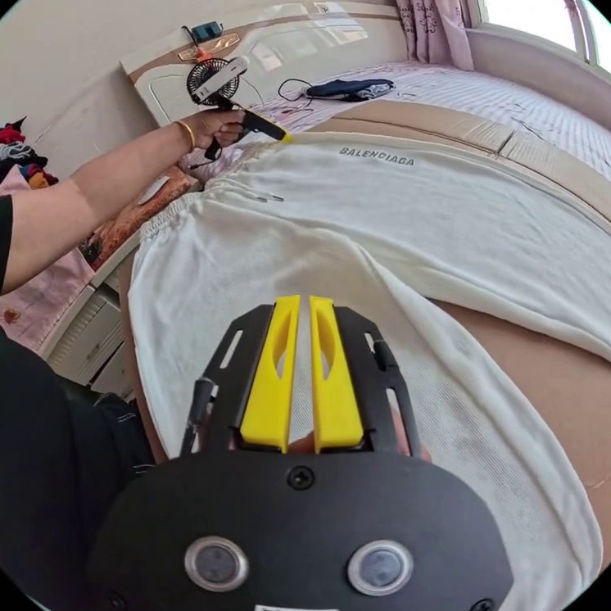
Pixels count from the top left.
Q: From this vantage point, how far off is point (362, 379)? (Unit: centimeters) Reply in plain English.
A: In this image, the depth of point (362, 379) is roughly 7.6 cm.
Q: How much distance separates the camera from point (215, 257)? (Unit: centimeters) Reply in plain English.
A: The z-distance from the camera to point (215, 257) is 37.3 cm.
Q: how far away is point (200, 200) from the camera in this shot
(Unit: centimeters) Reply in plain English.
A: The camera sees point (200, 200) at a depth of 47.6 cm.
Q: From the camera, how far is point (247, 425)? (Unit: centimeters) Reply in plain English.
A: Measured from the camera, point (247, 425) is 6.2 cm away.
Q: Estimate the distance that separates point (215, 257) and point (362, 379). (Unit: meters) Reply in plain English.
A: The real-world distance between point (215, 257) and point (362, 379) is approximately 0.361 m.
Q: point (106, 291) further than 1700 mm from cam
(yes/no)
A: No.
